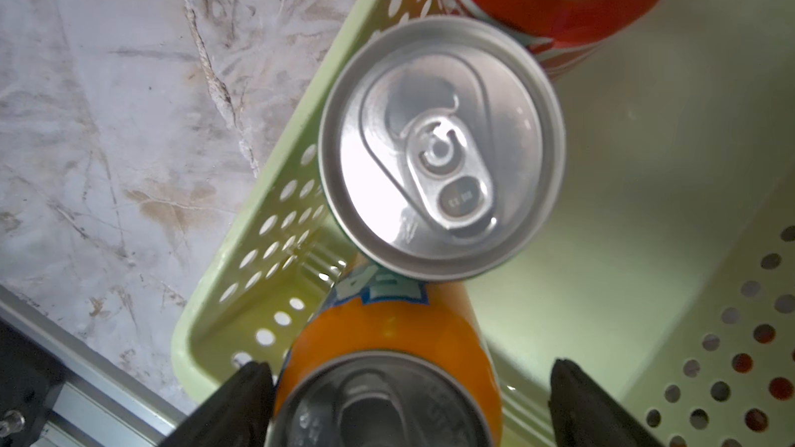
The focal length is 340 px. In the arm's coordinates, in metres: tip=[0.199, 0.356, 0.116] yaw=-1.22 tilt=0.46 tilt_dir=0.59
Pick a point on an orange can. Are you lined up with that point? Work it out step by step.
Orange can: at (387, 391)
Going straight down, the gripper lands at: (414, 378)
Gap right in the image ~ -0.005 m
Gap up in the image ~ 0.008 m, ignoring height (the point only appears below the landing spot because of the viewpoint)
Image right, in the arm's axes = (cos(yaw), sin(yaw)) = (cos(-1.22), sin(-1.22)) = (0.344, -0.939)
Image up, in the arm's axes = (-sin(yaw), cos(yaw)) = (0.939, 0.344)
Move = gap right * image right + gap up * image up = -0.005 * (0.344, -0.939) + 0.008 * (0.939, 0.344) = (0.006, 0.007) m
Target = tip + move = (0.199, 0.356) + (0.006, 0.007) = (0.205, 0.363) m
Length of the move = sqrt(0.006**2 + 0.007**2) = 0.009 m
Lined up (within 0.02 m)? 0.009 < 0.02, so yes
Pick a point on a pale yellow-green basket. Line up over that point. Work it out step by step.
Pale yellow-green basket: at (712, 254)
Going straight down, the gripper lands at: (414, 378)
Gap right in the image ~ 0.148 m
Gap up in the image ~ 0.017 m
Image right, in the arm's axes = (cos(yaw), sin(yaw)) = (cos(-1.22), sin(-1.22)) = (0.344, -0.939)
Image up, in the arm's axes = (-sin(yaw), cos(yaw)) = (0.939, 0.344)
Move = gap right * image right + gap up * image up = 0.148 * (0.344, -0.939) + 0.017 * (0.939, 0.344) = (0.067, -0.133) m
Target = tip + move = (0.199, 0.356) + (0.067, -0.133) = (0.266, 0.223) m
Length of the move = sqrt(0.067**2 + (-0.133)**2) = 0.149 m
Lined up before the move (within 0.02 m)? 0.149 >= 0.02, so no
